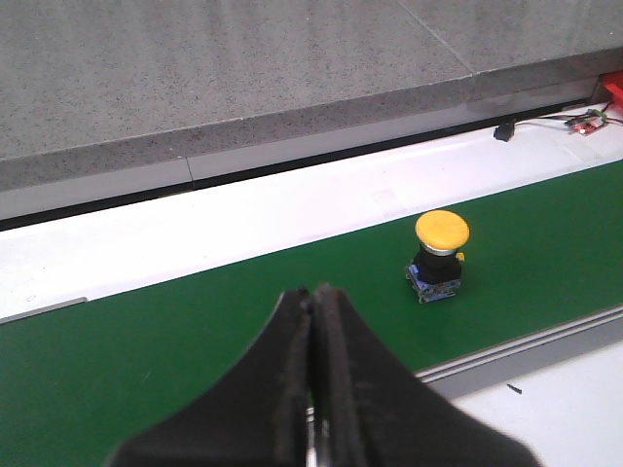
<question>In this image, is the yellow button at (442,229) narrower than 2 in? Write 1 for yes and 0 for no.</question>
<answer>1</answer>
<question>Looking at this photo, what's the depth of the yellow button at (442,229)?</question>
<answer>342 mm</answer>
